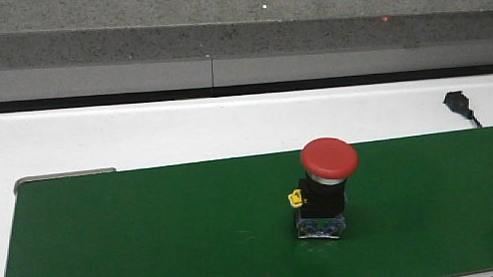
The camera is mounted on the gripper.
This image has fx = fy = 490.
Operator: To bring the red button to the small black connector, is the motion to the right or to the left in the image?
Robot: Right.
Operator: Using the small black connector as the origin, is the red button up or down along the image's vertical axis?
Robot: Down.
Operator: I'm curious, is the red button narrower than 70 millimeters? Reply YES or NO.
Robot: YES.
Operator: Does the small black connector lie farther from the camera than the red button, or closer to it?
Robot: Farther.
